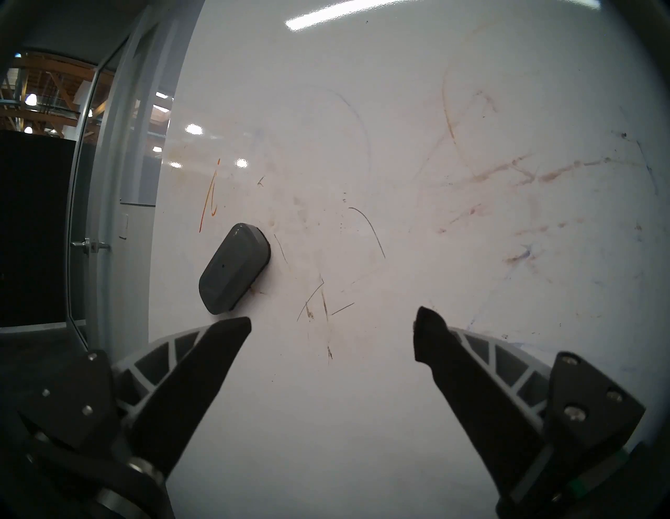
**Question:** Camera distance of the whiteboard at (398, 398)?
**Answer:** 21.4cm.

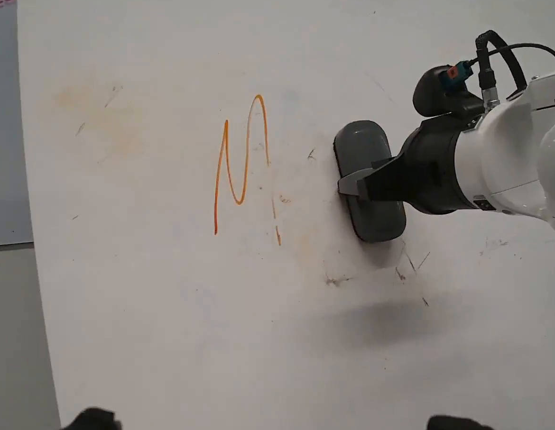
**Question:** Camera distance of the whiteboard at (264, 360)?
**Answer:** 40.4cm.

